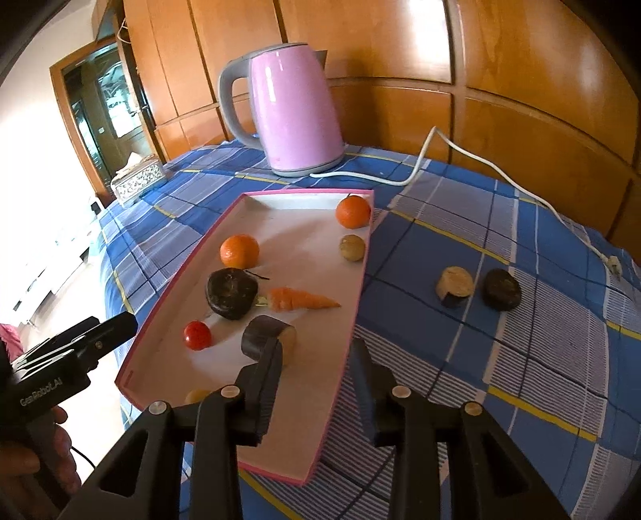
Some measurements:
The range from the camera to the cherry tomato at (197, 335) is 18.6 centimeters.
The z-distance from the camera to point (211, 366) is 18.7 centimeters.
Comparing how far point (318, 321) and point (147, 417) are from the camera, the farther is point (318, 321).
